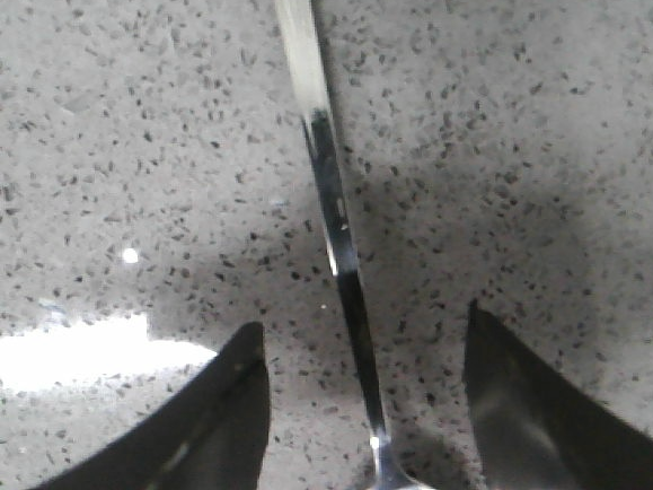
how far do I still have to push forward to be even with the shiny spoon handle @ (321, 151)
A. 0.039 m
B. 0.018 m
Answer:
A
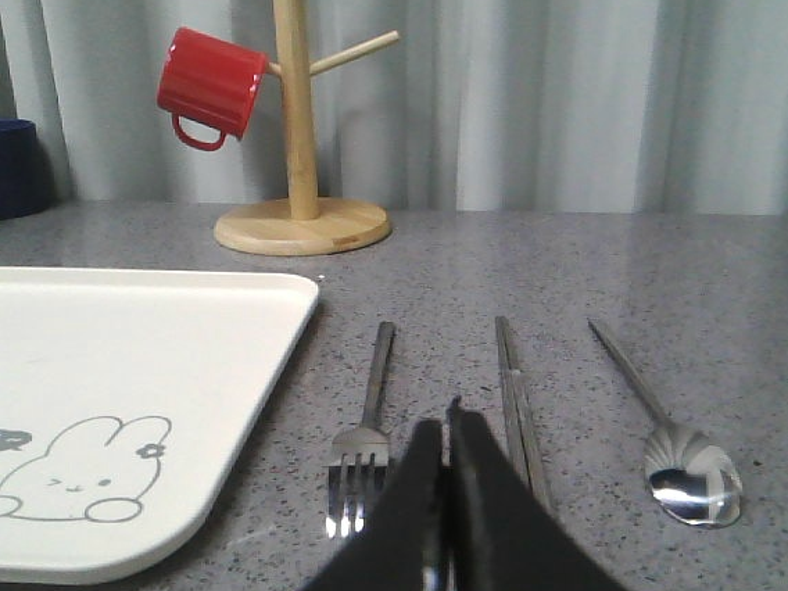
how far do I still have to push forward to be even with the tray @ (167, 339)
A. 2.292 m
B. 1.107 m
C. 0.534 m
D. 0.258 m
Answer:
D
